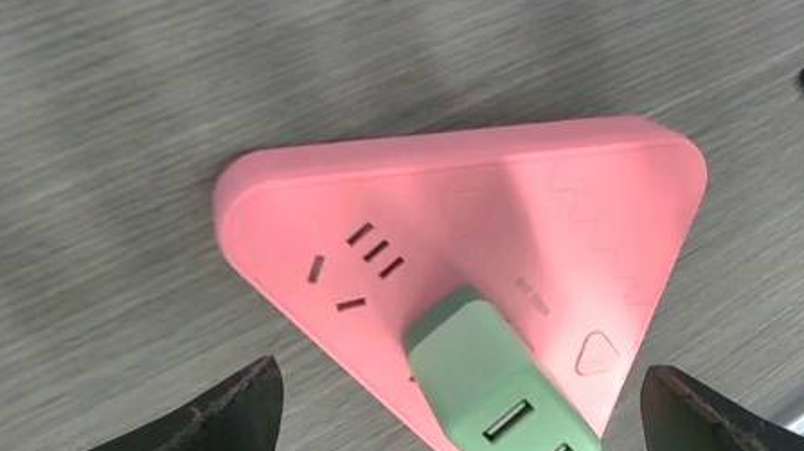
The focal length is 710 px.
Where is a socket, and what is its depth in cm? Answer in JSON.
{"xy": [563, 218], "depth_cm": 19.4}
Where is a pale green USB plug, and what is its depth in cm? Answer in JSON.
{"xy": [495, 403], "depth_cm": 15.8}
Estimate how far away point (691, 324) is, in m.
0.289
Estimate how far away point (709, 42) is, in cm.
25.4
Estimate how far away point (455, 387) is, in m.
0.163
